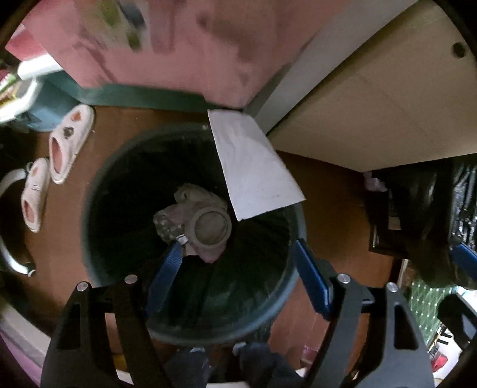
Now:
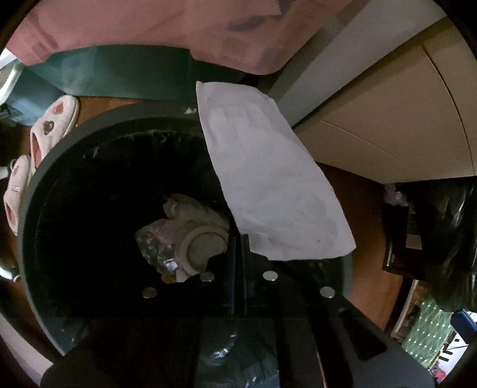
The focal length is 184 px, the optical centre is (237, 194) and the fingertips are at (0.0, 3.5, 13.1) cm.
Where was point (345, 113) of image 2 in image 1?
[309, 116]
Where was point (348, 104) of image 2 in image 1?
[308, 110]
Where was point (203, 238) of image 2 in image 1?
[208, 216]
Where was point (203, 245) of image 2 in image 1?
[208, 222]
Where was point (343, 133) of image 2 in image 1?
[312, 131]
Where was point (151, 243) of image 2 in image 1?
[164, 224]
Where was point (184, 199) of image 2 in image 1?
[194, 186]
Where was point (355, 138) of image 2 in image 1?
[323, 134]
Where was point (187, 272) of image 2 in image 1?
[195, 245]
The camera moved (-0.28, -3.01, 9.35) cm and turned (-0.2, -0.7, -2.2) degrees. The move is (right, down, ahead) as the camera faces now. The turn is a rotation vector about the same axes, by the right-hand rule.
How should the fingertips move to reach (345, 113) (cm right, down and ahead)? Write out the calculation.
In image 1: (309, 116)
Lens distortion: too large to triangulate
Depth by eye ≈ 17.9 cm
Right of the camera ≈ 13.0 cm
Down from the camera ≈ -9.7 cm
Offset = (right, down, depth) - fingertips = (13.0, -9.7, 17.9) - (0.0, 3.5, 13.1) = (13.0, -13.2, 4.8) cm
If I closed now, would that point be between the fingertips? no
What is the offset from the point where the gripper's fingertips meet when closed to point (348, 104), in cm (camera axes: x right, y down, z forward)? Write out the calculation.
In image 1: (308, 110)
Lens distortion: too large to triangulate
Depth by eye ≈ 15.9 cm
Right of the camera ≈ 12.3 cm
Down from the camera ≈ -9.9 cm
Offset = (right, down, depth) - fingertips = (12.3, -9.9, 15.9) - (0.0, 3.5, 13.1) = (12.3, -13.4, 2.8) cm
If I closed now, would that point be between the fingertips? no
